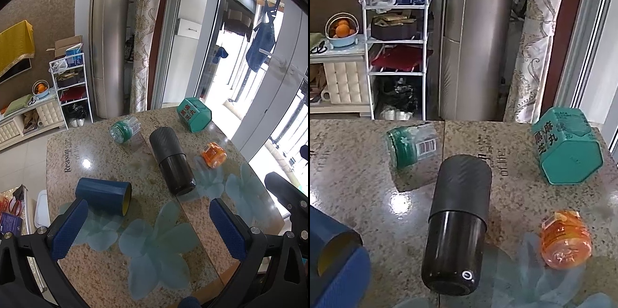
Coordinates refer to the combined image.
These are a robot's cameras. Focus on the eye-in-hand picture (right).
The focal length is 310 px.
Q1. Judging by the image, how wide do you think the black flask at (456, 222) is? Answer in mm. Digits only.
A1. 72

